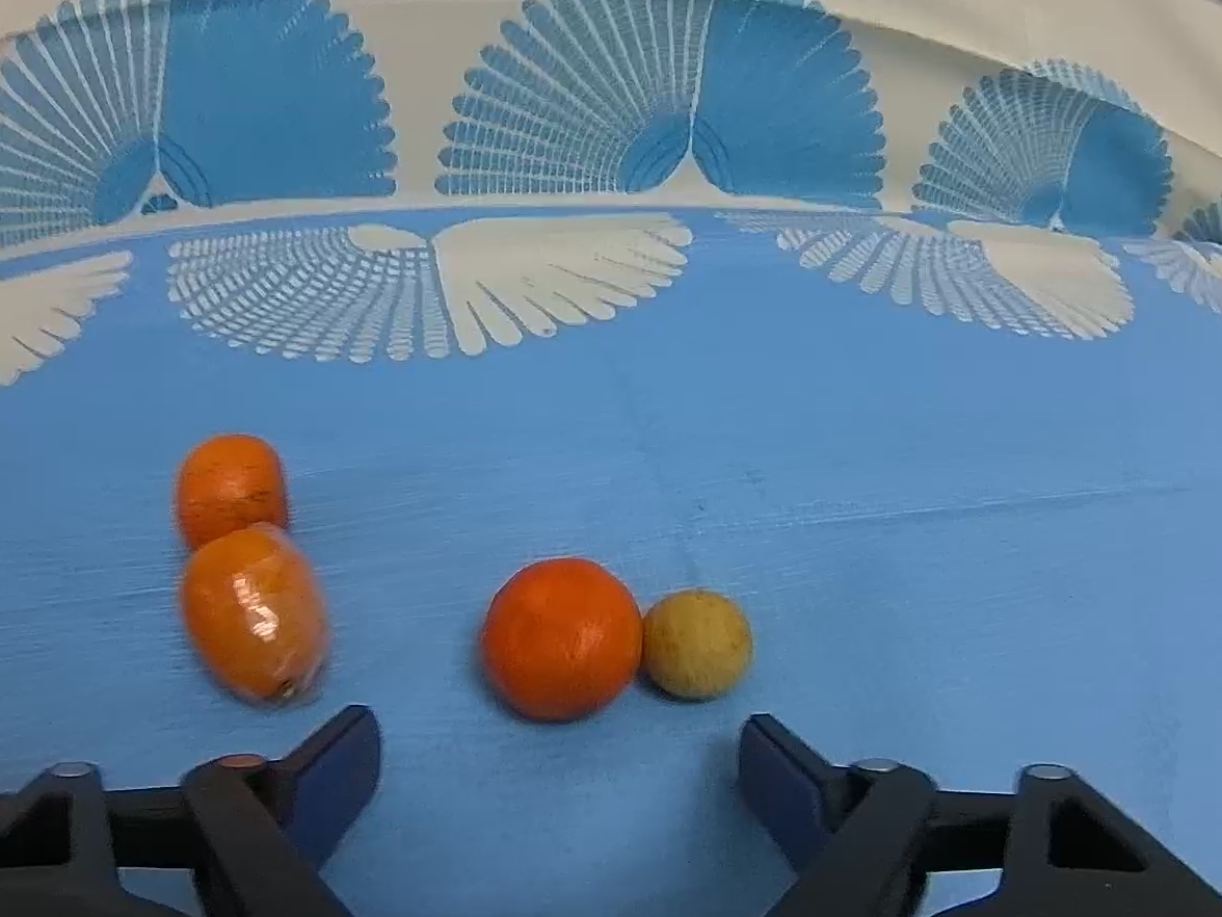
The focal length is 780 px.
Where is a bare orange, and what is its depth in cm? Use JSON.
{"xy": [564, 626], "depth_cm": 16.0}
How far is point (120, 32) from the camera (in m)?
0.298
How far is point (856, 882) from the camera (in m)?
0.067
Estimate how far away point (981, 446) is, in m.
0.244
